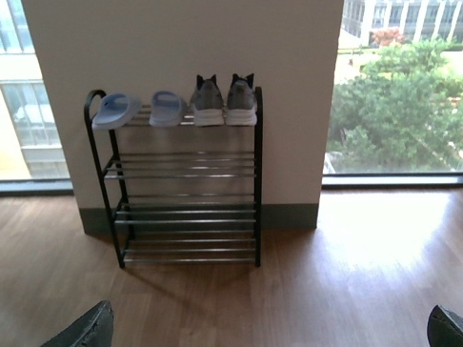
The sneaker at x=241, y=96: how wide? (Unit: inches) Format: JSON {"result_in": 3.1}
